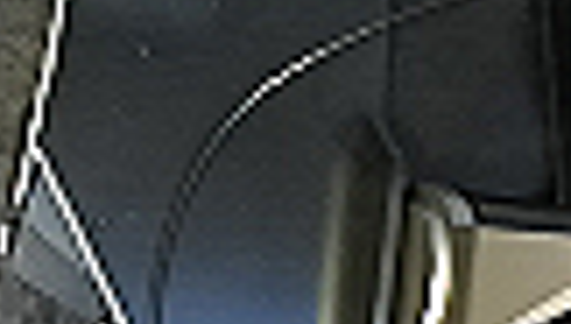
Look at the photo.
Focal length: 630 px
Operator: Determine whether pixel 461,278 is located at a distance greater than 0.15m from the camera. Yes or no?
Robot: Yes
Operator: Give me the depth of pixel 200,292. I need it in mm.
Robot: 407mm
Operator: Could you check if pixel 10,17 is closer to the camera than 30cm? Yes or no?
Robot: No
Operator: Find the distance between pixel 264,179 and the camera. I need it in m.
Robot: 0.433m
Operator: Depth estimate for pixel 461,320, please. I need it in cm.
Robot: 35.9cm
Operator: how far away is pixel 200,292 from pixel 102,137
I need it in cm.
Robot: 11.4cm
